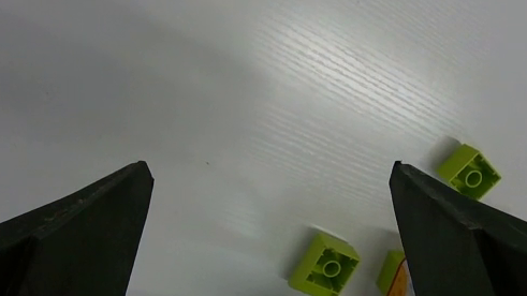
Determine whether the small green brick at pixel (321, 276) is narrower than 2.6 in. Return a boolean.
true
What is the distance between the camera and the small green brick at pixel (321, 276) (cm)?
30.5 cm
